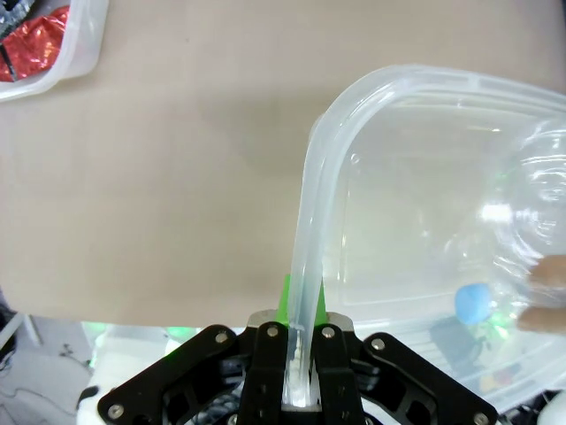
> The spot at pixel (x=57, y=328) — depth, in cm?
138.2 centimeters
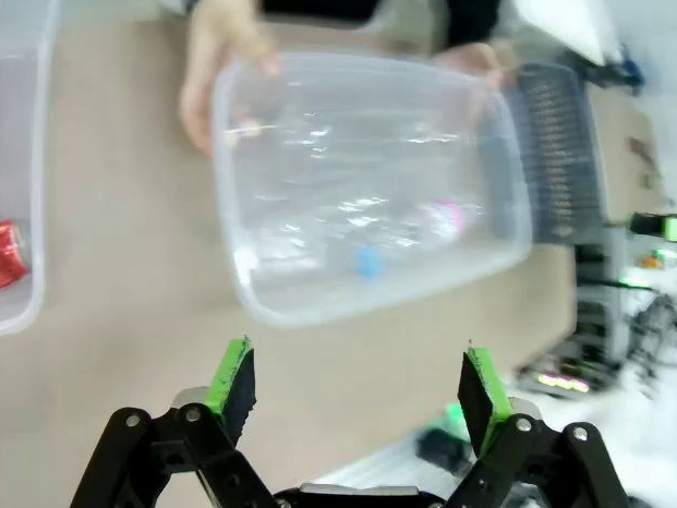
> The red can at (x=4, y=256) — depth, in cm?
26.8 centimeters
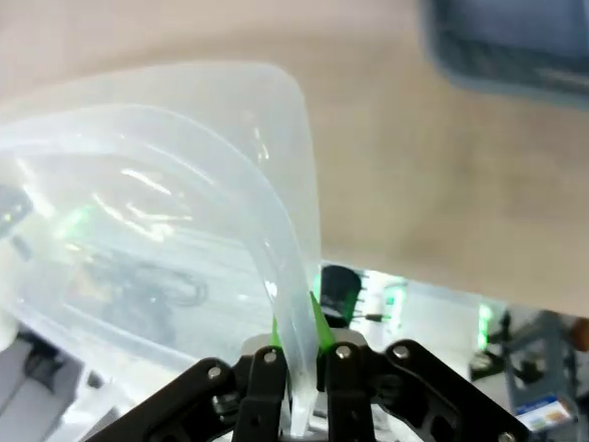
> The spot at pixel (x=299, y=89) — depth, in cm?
30.8 centimeters
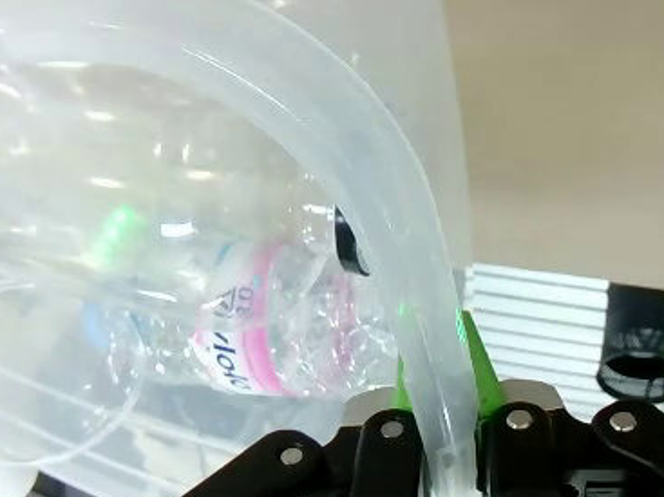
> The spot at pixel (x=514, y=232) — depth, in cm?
38.1 centimeters
